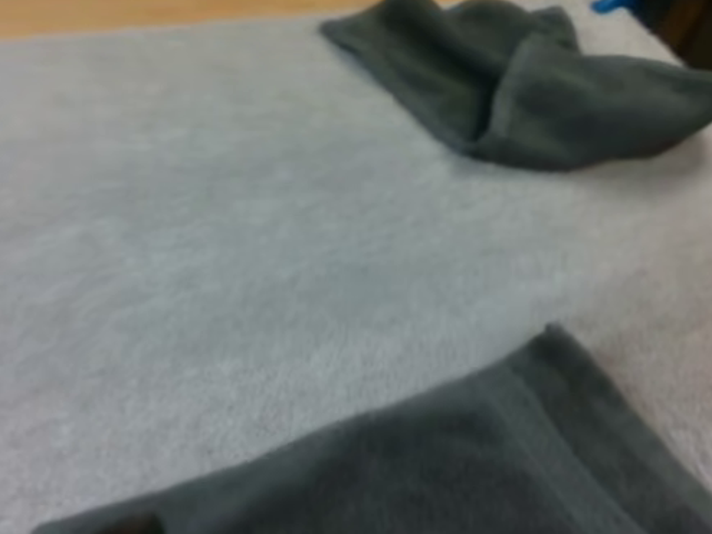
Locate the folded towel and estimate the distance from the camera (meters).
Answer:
(416,497), 0.367 meters

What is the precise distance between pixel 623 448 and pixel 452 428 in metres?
0.086

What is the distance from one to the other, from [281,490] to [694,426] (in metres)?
0.218

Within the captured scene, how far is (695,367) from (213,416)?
26.0cm

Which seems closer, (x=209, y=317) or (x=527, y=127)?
(x=209, y=317)

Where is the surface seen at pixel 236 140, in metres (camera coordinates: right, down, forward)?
(-0.065, -0.069, 0.484)

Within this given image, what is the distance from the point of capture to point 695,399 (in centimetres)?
45.1

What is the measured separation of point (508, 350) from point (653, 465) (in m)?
0.088

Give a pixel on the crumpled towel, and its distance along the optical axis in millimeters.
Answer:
(528, 72), 542 millimeters

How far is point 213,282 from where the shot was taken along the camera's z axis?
1.381 ft

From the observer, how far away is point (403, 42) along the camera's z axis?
0.571 m

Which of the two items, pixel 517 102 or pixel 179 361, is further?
pixel 517 102

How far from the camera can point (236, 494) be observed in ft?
1.153

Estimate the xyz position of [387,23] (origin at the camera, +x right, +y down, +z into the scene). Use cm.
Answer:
(2.1, -15.9, 57.3)

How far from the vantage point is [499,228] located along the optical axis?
0.499 metres

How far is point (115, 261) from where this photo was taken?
1.360 feet

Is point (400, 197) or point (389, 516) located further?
point (400, 197)

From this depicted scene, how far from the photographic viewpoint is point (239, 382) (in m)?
0.390

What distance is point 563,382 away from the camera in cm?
42.1
